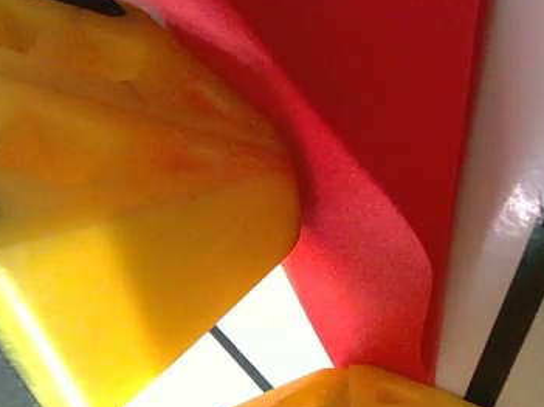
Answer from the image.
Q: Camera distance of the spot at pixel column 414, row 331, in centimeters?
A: ~7.8 centimeters.
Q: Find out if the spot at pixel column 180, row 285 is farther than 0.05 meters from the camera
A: Yep.
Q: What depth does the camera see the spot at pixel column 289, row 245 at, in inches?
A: ~3.3 inches.
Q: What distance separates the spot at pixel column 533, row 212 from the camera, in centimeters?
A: ~6.1 centimeters.
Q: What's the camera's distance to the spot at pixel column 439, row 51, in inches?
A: ~2.3 inches.
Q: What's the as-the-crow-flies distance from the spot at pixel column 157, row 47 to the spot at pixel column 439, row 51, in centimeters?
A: ~4.4 centimeters.
